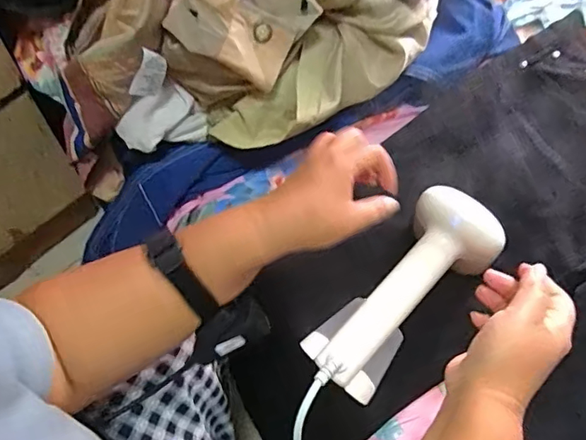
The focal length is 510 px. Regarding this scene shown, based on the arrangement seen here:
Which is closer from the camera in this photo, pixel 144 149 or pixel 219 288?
pixel 219 288

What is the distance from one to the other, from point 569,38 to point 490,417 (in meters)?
0.558

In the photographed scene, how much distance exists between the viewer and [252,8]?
1.665 feet

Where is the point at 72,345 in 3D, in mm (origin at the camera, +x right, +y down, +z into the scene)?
(-176, 100, 408)

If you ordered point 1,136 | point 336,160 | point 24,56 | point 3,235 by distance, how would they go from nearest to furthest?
1. point 336,160
2. point 24,56
3. point 1,136
4. point 3,235

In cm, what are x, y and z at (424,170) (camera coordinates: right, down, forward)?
(15.5, -5.8, 60.3)

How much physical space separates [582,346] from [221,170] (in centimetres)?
43.0

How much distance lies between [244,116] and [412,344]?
44.0 cm

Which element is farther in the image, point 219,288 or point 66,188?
point 66,188

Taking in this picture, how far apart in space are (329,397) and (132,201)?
0.421 m

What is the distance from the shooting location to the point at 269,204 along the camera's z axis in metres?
0.410

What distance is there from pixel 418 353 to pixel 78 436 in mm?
545

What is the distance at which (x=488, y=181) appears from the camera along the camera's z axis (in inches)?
23.57

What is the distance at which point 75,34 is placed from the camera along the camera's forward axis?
0.704 metres

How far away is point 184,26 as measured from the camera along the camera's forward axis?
1.648ft

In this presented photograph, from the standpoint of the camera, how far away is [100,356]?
41.4 cm

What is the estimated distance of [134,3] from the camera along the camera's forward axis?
0.537 metres

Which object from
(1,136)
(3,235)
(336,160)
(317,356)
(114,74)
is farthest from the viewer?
(3,235)

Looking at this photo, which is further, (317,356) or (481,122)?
(481,122)

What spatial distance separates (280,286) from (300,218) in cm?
51.9

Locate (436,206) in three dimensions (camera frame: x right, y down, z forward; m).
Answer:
(0.142, -0.014, 0.508)

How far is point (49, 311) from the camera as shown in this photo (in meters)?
0.400

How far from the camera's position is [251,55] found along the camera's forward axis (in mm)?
527
